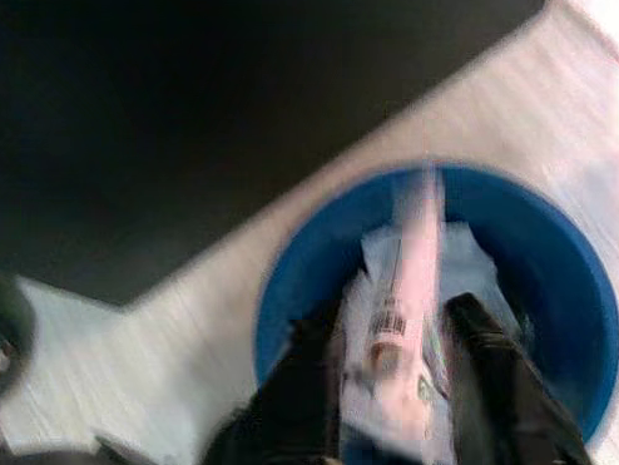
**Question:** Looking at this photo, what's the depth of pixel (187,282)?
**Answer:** 672mm

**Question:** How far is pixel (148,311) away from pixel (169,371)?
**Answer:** 85mm

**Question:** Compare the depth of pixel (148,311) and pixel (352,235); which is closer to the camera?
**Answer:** pixel (352,235)

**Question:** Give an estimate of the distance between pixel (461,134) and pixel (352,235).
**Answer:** 293mm

